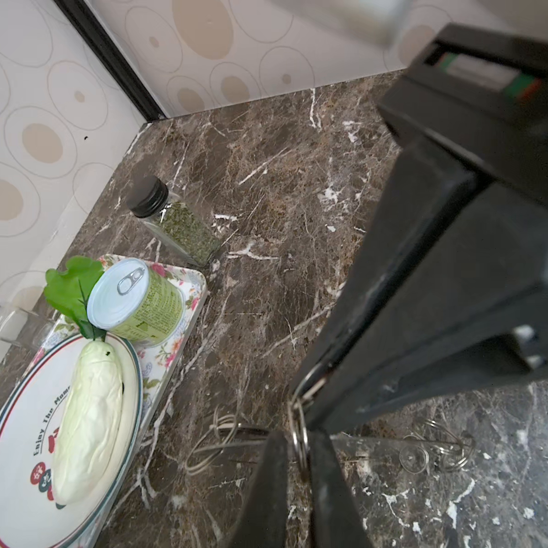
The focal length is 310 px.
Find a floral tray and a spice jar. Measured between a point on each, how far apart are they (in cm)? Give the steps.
Floral tray: pixel (159, 356), depth ≈ 33.7 cm
Spice jar: pixel (159, 208), depth ≈ 31.1 cm
Gap in the image plane ≈ 14.8 cm
Depth gap = 33.7 − 31.1 = 2.6 cm
Distance = √(gap in the image plane² + depth gap²) = √(14.8² + 2.6²) = 15.0 cm
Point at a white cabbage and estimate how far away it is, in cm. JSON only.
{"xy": [92, 417], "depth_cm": 27.6}
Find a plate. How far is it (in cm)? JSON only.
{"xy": [22, 518], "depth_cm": 28.8}
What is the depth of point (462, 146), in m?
0.065
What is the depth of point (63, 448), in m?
0.264
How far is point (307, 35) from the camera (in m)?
0.488
